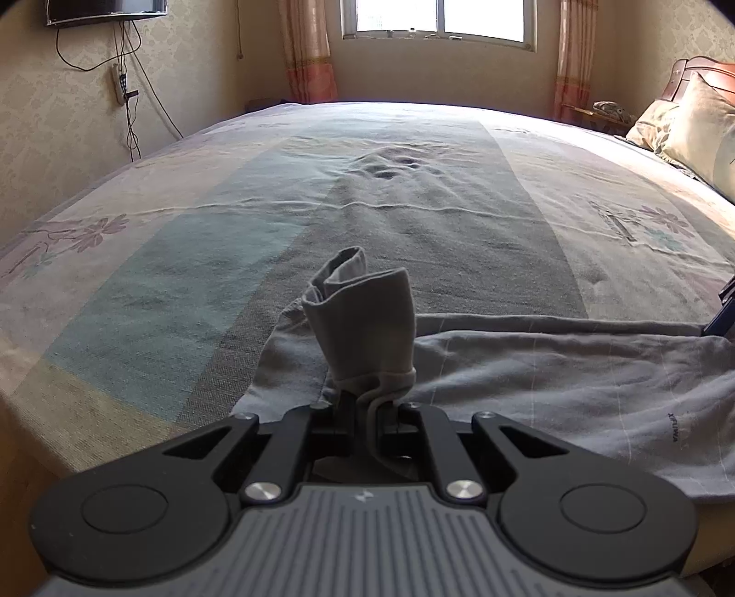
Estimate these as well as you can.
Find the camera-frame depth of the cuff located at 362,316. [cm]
roughly 12.3 cm

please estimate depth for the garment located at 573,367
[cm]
roughly 17.2 cm

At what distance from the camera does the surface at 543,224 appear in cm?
roughly 30.6 cm

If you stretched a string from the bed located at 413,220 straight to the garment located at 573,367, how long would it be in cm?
roughly 19.7 cm

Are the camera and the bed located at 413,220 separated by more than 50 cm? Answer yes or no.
no

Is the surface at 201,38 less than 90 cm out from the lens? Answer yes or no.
no

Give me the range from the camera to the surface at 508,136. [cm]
roughly 67.8 cm

